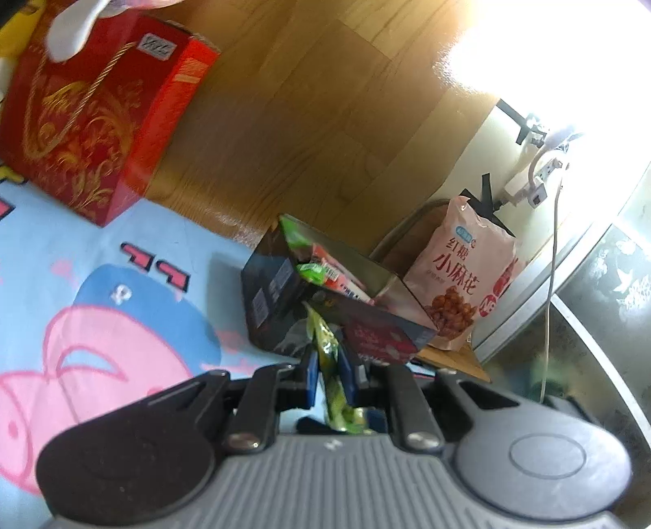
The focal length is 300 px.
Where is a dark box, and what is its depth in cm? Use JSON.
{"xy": [392, 329], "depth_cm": 29.5}
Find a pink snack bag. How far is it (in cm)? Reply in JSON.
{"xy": [468, 263], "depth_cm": 45.0}
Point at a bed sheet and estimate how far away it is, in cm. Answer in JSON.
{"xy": [112, 315], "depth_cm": 17.3}
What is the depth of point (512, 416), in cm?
6.1
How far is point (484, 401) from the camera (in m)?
0.070
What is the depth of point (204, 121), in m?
0.302
